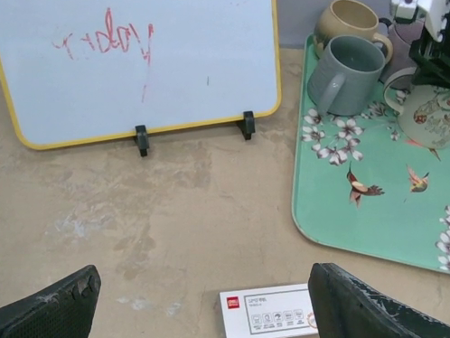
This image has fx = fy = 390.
**How wide is the grey mug seen at x=346, y=72 from the gripper's point of view?
1. 17.4 cm
2. 32.7 cm
3. 9.2 cm
4. 61.6 cm**
3. 9.2 cm

**Say the depth of the grey mug seen at x=346, y=72.
1. 13.2 cm
2. 55.8 cm
3. 27.1 cm**
2. 55.8 cm

**Between the floral mug seen at x=448, y=113 and the grey mug seen at x=346, y=72, how far is it?
1. 8.5 cm
2. 16.8 cm
3. 33.1 cm**
2. 16.8 cm

